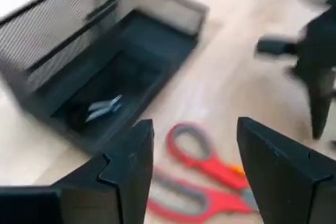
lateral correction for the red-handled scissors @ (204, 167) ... right
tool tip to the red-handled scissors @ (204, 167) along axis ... 0.108 m
